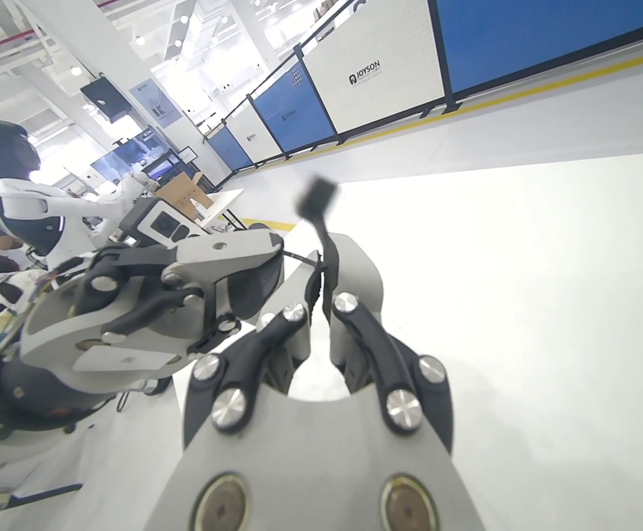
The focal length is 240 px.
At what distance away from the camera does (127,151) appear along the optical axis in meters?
4.038

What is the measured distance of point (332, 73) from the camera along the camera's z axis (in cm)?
239.7

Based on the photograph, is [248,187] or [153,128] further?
[153,128]

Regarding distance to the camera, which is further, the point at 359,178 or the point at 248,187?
the point at 248,187

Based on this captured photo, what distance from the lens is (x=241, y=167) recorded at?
4857mm

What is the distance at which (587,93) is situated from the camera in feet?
4.417

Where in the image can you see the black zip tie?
[316,197]

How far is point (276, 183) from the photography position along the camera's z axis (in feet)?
10.324

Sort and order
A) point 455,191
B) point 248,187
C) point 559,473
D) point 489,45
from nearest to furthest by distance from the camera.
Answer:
point 559,473 < point 455,191 < point 489,45 < point 248,187

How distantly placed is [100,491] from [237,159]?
483.5 cm

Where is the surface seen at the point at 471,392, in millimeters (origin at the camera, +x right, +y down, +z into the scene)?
(129, 123, 199)

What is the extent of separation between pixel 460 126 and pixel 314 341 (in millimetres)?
2122

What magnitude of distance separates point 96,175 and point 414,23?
5587mm

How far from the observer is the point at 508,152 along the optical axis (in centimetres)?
135.8

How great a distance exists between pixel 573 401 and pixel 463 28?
8.116ft

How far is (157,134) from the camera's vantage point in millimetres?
4255

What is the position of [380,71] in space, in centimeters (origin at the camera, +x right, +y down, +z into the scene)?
(51.9, -174.0, 215.7)

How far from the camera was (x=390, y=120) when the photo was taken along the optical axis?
2.469m
